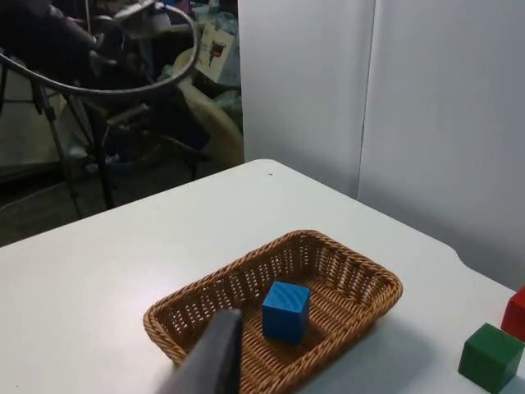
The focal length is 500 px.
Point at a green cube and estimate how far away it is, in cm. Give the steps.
Location: (490, 357)
Edges: (464, 343), (516, 373)
Apparent span = √((516 − 464)² + (373 − 343)²) = 60 px
Real span ≈ 7.2 cm
Depth = focal length × real span / apparent span = 500 × 7.2 / 60 = 60.0 cm
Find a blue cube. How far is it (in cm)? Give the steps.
Location: (285, 311)
Edges: (279, 340), (291, 284)
Apparent span = √((291 − 279)² + (340 − 284)²) = 57 px
Real span ≈ 7.1 cm
Depth = focal length × real span / apparent span = 500 × 7.1 / 57 = 62.3 cm
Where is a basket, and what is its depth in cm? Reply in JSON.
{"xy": [378, 283], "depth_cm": 66.5}
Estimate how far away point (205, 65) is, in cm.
214.9
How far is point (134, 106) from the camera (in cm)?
46.2
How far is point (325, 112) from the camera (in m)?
1.04
